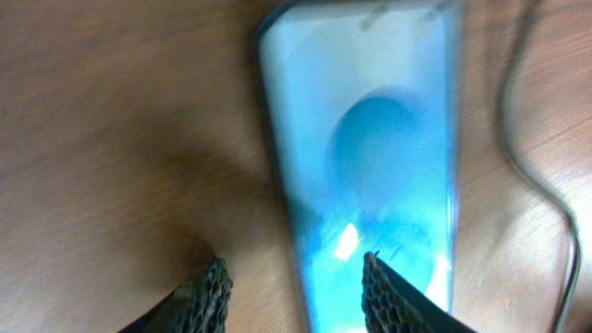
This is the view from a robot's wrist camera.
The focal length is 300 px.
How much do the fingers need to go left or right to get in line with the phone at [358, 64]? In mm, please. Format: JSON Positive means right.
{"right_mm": 21}
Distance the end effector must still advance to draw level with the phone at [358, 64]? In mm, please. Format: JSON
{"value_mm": 30}
